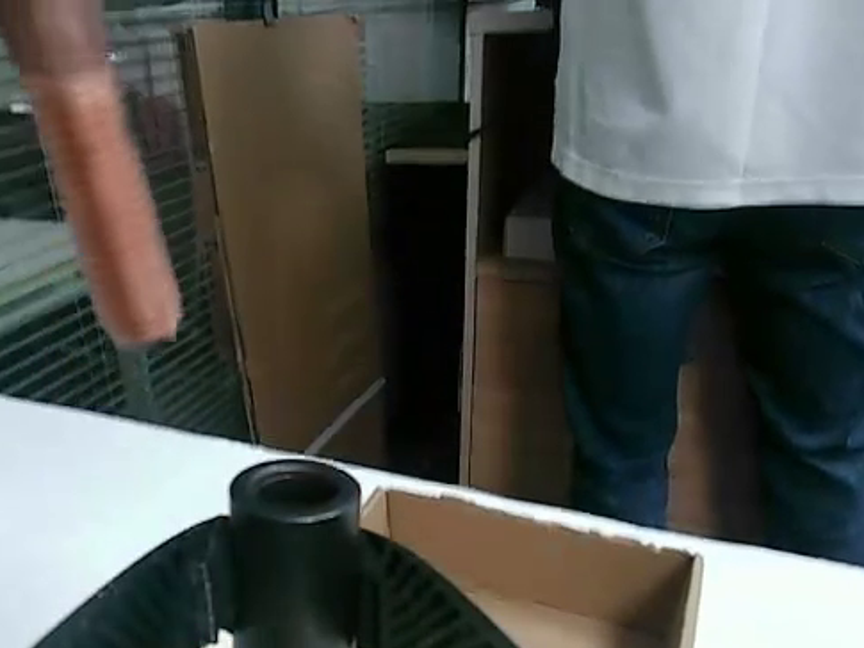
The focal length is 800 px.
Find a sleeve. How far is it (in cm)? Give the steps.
Location: (294, 593)
Endpoints: (234, 593), (358, 590)
Span in the image = sqrt((358 - 234)^2 + (593 - 590)^2) = 124 px
True span: about 2.0 cm
Distance = focal length * true span / span in the image = 800 * 2.0 / 124 = 12.9 cm
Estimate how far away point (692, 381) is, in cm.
123.5
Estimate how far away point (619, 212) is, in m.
0.939
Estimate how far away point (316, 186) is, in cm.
144.3
